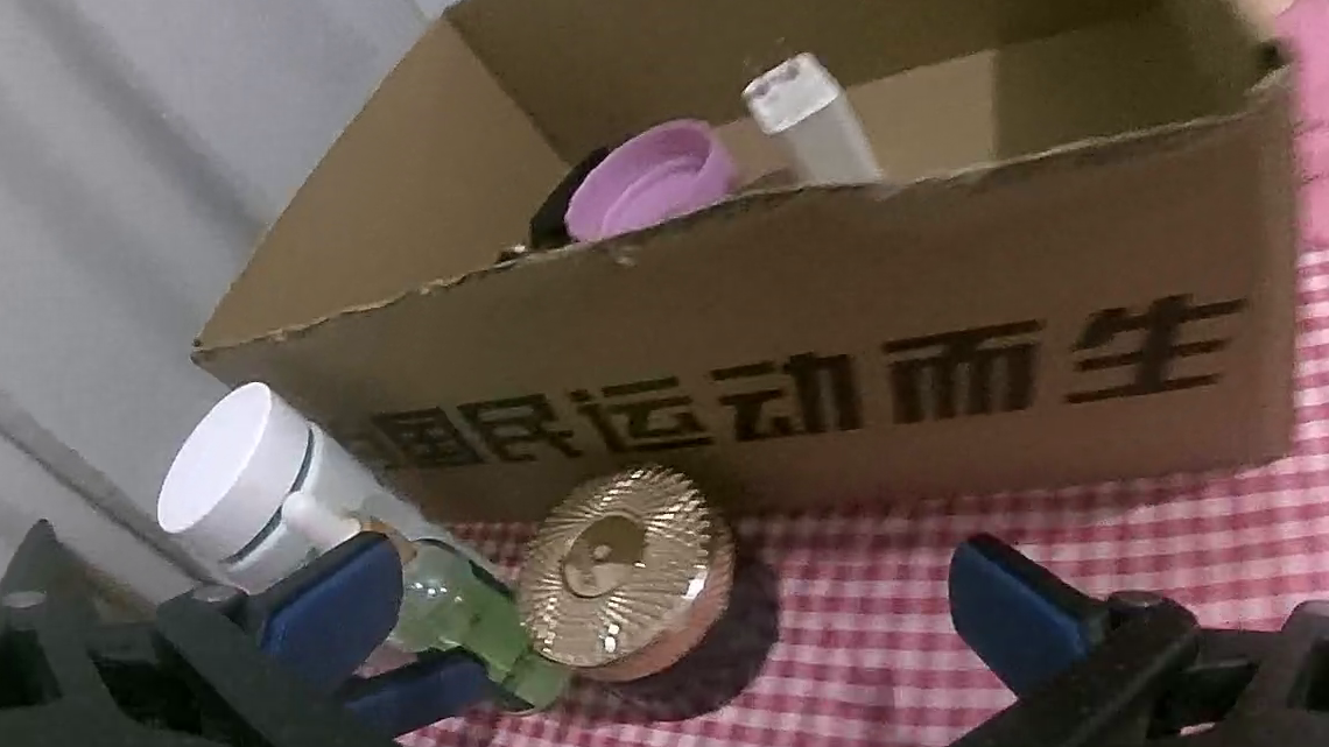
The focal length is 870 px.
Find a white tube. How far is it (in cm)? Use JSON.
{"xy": [810, 127], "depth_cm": 27.9}
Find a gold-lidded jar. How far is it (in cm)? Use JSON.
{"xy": [625, 578], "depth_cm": 20.4}
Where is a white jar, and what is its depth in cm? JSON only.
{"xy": [246, 484], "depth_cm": 20.4}
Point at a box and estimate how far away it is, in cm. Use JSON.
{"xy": [893, 279], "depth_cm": 15.3}
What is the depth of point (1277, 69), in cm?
10.5
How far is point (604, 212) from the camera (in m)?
0.377
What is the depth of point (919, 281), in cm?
15.2
